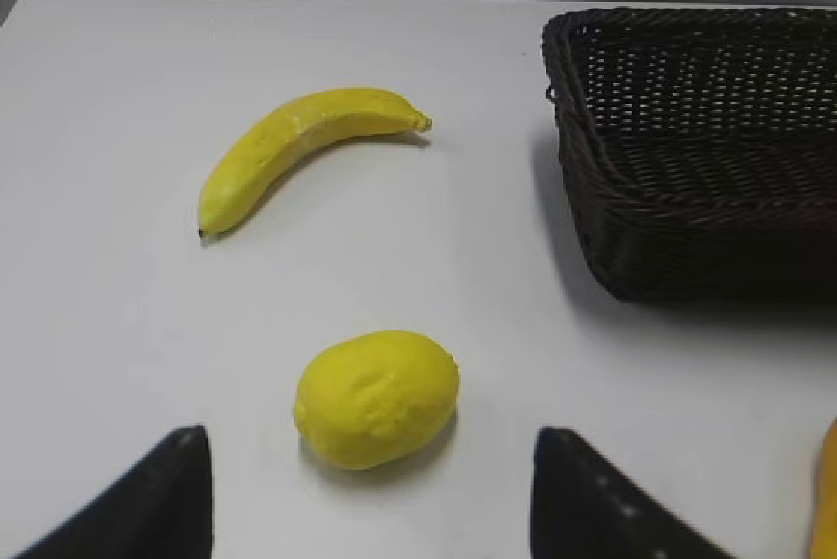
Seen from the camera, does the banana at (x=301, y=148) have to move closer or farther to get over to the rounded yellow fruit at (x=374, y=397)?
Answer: closer
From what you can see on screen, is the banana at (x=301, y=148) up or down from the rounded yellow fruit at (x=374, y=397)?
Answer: up
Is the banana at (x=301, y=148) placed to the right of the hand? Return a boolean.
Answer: false
